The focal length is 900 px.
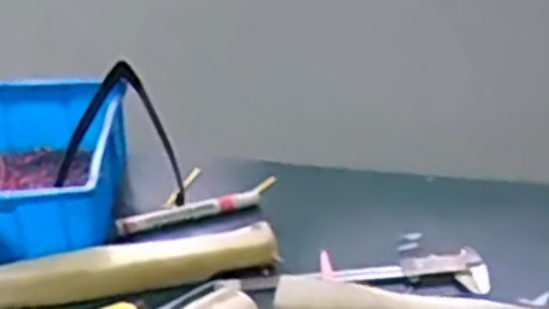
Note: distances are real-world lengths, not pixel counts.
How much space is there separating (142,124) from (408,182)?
1.058 ft

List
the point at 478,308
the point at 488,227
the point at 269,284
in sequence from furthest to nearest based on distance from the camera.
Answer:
the point at 488,227 → the point at 269,284 → the point at 478,308

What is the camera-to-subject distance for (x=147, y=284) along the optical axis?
30.80 inches

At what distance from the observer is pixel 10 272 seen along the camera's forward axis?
750 mm

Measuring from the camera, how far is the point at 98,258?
763 mm

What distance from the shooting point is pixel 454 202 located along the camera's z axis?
0.902 metres

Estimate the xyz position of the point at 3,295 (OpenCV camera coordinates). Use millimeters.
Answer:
(-221, 115, 749)

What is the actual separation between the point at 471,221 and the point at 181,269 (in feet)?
0.971

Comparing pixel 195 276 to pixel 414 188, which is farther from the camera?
pixel 414 188

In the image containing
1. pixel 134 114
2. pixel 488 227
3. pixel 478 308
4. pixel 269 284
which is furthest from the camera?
pixel 134 114

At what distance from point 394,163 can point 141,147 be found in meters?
0.951

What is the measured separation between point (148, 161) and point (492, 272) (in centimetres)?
45.0

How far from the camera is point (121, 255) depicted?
30.14 inches

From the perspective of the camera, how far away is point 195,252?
781 mm

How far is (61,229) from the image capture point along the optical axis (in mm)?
776

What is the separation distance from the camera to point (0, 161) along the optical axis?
3.189 feet

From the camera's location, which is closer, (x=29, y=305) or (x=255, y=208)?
(x=29, y=305)

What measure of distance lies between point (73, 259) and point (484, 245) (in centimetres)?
38.4

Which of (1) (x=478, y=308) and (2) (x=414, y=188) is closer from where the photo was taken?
(1) (x=478, y=308)

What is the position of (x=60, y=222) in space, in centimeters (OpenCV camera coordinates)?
(-18.0, 5.8, 77.3)

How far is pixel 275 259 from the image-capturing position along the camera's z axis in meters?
0.785

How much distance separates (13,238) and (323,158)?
1300 millimetres

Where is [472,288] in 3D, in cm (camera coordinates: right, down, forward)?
(17.4, 11.7, 77.3)
